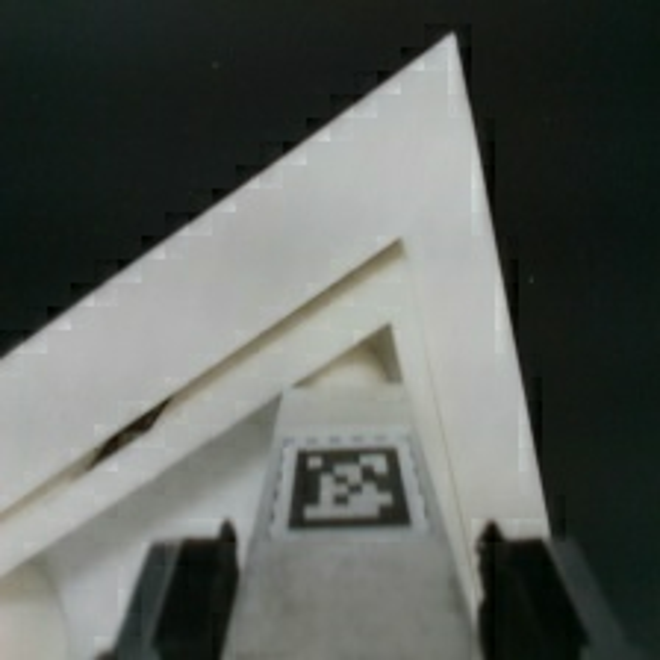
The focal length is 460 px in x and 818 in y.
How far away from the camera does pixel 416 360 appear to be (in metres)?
0.118

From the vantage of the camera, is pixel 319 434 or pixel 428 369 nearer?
pixel 319 434

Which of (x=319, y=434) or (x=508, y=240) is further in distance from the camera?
(x=508, y=240)

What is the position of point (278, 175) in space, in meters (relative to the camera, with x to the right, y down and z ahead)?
(-0.014, -0.020, 0.113)

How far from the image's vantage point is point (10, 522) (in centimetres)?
12.4

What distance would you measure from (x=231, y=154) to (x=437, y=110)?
62 millimetres

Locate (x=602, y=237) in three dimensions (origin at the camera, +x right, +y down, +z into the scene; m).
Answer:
(0.080, -0.015, 0.140)

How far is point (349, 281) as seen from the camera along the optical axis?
117 millimetres

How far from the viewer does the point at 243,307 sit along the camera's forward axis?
0.117m

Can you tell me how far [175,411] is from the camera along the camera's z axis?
0.121 meters

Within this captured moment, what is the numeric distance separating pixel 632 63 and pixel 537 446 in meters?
0.069

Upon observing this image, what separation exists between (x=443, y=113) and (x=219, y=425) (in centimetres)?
7.1

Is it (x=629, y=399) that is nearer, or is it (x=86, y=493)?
(x=86, y=493)

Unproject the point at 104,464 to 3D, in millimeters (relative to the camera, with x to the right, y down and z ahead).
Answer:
(-60, 20, 121)

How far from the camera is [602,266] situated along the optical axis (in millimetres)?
141

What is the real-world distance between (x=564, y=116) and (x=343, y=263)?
0.073m

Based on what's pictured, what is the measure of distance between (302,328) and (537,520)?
0.067 meters

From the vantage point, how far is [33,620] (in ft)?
0.488

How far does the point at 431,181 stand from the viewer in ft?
0.371

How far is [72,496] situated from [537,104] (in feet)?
0.467

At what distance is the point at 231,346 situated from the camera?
118mm

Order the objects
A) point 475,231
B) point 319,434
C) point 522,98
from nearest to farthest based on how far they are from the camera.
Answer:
point 319,434, point 475,231, point 522,98

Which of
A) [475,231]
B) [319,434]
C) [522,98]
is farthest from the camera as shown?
[522,98]
